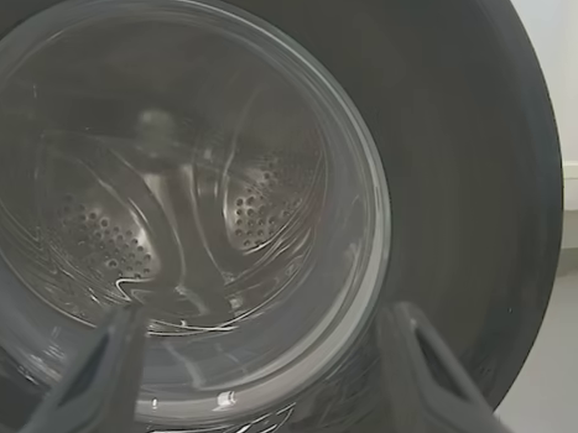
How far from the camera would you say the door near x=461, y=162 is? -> 0.366m
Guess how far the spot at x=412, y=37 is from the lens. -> 0.344m
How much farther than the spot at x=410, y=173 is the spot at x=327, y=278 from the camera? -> 0.076m
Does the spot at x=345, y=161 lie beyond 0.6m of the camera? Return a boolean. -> false
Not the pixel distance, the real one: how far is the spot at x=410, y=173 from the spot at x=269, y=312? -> 0.168m
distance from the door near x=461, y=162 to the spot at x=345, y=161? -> 0.092m
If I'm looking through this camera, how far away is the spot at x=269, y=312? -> 0.483m
